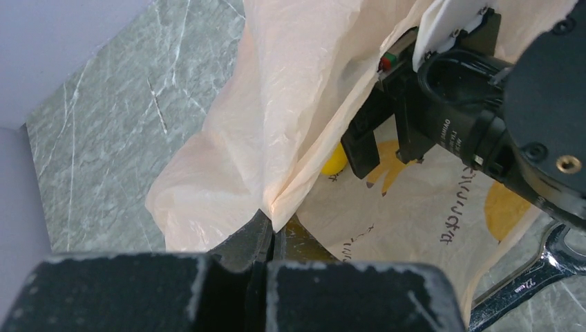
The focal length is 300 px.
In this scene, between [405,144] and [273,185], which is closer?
[273,185]

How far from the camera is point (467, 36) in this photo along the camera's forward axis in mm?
158

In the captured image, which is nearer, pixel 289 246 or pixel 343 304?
pixel 343 304

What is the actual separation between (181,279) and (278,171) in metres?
0.094

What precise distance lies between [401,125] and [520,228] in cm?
16.9

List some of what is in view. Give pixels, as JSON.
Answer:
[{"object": "yellow fruit", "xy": [337, 160]}]

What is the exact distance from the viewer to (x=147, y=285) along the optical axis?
32 mm

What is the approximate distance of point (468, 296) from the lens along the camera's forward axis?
267mm

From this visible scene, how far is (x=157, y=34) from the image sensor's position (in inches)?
18.38

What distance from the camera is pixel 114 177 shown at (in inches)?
17.84

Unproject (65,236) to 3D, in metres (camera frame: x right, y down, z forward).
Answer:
(-0.362, 0.109, 0.472)

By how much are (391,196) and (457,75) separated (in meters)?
0.158

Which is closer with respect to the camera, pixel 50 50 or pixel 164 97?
pixel 164 97

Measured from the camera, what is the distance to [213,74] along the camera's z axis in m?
0.415

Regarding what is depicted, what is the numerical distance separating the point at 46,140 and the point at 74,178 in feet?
0.365

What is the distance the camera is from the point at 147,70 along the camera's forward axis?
463 millimetres

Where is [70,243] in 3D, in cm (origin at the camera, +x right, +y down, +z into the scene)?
(-34.9, 12.0, 46.5)

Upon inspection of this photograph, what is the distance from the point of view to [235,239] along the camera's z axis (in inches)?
3.58
